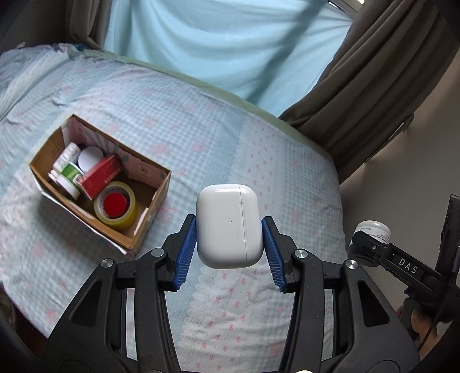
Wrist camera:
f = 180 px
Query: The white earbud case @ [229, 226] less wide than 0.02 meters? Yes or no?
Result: No.
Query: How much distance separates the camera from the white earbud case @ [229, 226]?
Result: 10.1 centimeters.
